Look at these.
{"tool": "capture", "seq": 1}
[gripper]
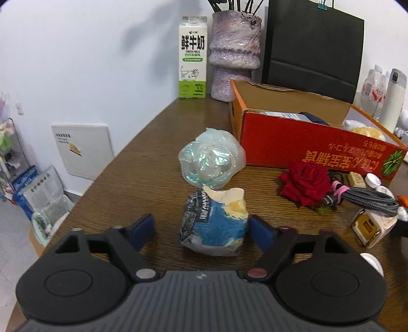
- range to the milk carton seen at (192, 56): 42 cm.
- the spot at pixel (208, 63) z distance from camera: 45 cm.
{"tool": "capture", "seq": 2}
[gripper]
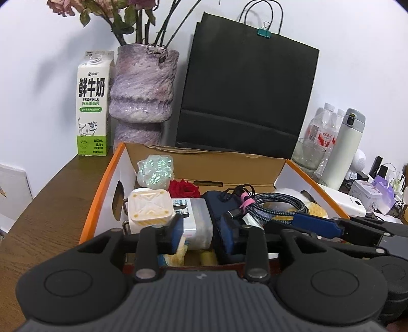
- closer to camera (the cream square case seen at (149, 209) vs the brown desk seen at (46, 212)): The cream square case.
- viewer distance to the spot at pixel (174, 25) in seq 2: 34 cm.
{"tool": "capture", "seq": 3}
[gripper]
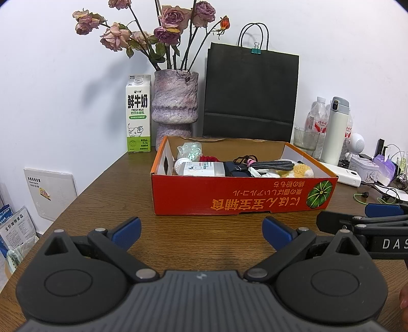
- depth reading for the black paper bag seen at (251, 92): 47 cm.
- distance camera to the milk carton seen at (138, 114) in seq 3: 51 cm.
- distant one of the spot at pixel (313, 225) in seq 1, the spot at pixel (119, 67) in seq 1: The spot at pixel (119, 67) in seq 1.
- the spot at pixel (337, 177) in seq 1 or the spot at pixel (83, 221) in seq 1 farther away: The spot at pixel (337, 177) in seq 1.
